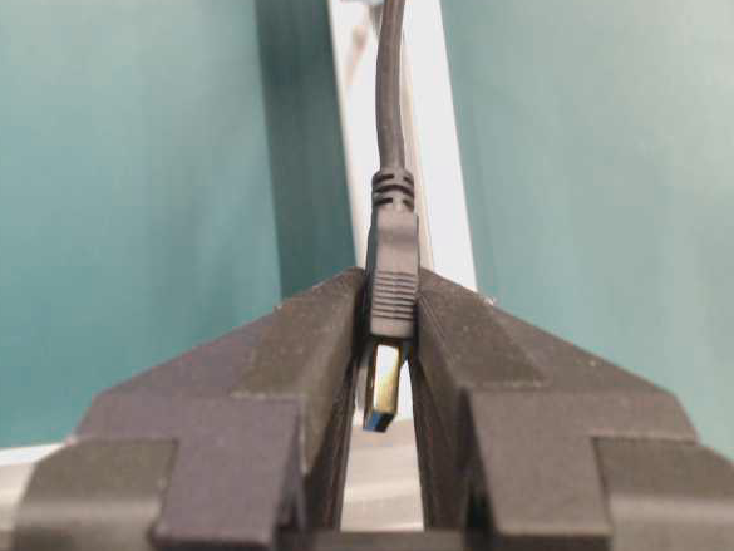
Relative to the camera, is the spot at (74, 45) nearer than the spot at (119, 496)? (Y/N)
N.

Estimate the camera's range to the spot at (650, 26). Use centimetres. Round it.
24 cm.

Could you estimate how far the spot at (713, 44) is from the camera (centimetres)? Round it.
24 cm.

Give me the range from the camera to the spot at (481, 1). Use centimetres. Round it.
24 cm.

